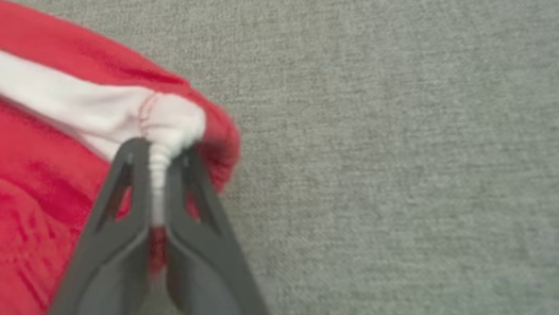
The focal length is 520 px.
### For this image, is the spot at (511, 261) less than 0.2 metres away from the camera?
Yes.

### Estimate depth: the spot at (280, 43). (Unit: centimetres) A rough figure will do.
16 centimetres.

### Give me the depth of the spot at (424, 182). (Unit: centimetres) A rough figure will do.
13 centimetres.

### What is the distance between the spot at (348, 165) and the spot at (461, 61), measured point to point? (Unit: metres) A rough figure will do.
0.04 metres.

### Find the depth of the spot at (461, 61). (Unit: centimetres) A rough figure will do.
15 centimetres.

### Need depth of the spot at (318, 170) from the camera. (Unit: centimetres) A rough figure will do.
13 centimetres.

